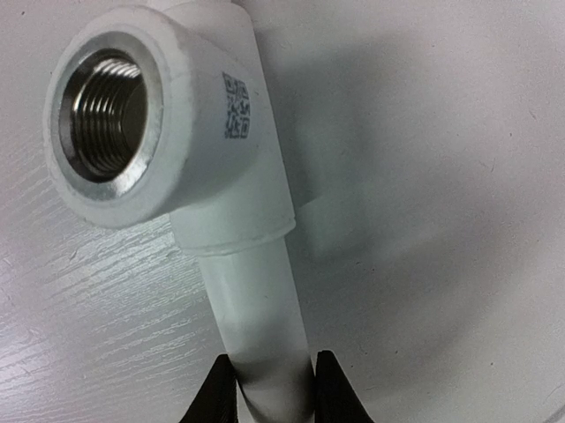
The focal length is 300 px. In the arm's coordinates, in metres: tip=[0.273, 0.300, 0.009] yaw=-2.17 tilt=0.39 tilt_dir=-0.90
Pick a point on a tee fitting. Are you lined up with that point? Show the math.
Tee fitting: at (189, 141)
Spot straight below the gripper: (282, 363)
Error right in the picture ~ -0.019 m
Error up in the picture ~ 0.066 m
Picture right, in the arm's axes = (cos(yaw), sin(yaw)) = (cos(-2.17), sin(-2.17)) = (-0.564, -0.826)
Picture up, in the arm's axes = (-sin(yaw), cos(yaw)) = (0.826, -0.564)
Move = error right * picture right + error up * picture up = -0.019 * (-0.564, -0.826) + 0.066 * (0.826, -0.564) = (0.065, -0.022) m
Goal = tip + move = (0.273, 0.300) + (0.065, -0.022) = (0.338, 0.278) m
Distance to move = sqrt(0.065**2 + (-0.022)**2) = 0.069 m
Lined up (within 0.02 m)? 0.069 >= 0.02, so no
